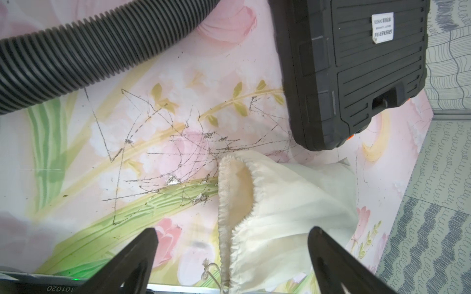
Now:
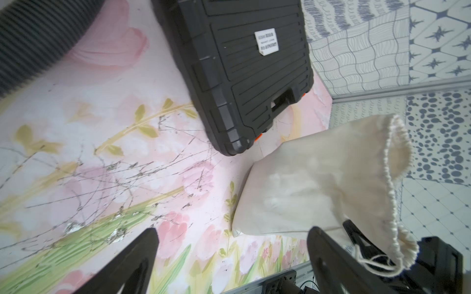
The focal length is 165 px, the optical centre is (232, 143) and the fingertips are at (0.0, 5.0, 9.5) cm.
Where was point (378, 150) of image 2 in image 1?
out of view
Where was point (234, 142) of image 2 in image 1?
[326, 135]
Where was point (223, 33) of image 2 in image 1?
[341, 12]
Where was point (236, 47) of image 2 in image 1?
[350, 30]
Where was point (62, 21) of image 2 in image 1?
out of view
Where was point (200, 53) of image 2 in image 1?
[314, 32]
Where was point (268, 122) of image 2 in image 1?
[365, 121]
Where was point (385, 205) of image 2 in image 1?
out of view
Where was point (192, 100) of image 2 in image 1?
[283, 86]
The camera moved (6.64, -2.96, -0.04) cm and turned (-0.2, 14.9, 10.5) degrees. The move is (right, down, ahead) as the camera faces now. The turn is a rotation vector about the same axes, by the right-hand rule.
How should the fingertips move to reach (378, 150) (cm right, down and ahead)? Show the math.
Match in image 1: out of view, so can't triangulate
Depth by eye ≈ 18.3 cm
Right of the camera = (x - centre x) × depth / focal length = (378 - 232) × 18.3 / 165 = 16.2 cm
Down from the camera = (y - centre y) × depth / focal length = (150 - 143) × 18.3 / 165 = 0.8 cm
From the fingertips = (right, down, depth) - fingertips = (16.2, 0.8, 18.3) - (0.0, 5.0, 9.5) = (16.2, -4.2, 8.8) cm
Would the fingertips close on that exact spot? no
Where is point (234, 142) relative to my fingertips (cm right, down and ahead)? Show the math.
Match in image 1: (326, 135)
Lens distortion: small
With the camera's turn undone = (326, 135) rotated by (0.2, -14.9, -10.5) degrees = (273, 124)
Parallax in x = 273 - 234 = 39 px
Pixels from centre = 273 - 232 = 41 px
Depth = (focal length × move right - pixels from centre × move ahead) / parallax = (165 × 6.64 - 41 × (-0.04)) / 39 = (1095.6 - (-1.64)) / 39 = 1097.24 / 39 = 28.1 cm
Right of the camera = (x - centre x) × depth / focal length = (234 - 232) × 28.1 / 165 = 0.3 cm
Down from the camera = (y - centre y) × depth / focal length = (142 - 143) × 28.1 / 165 = -0.2 cm
From the fingertips = (right, down, depth) - fingertips = (0.3, -0.2, 28.1) - (0.0, 5.0, 9.5) = (0.3, -5.2, 18.6) cm
Would the fingertips close on that exact spot? no
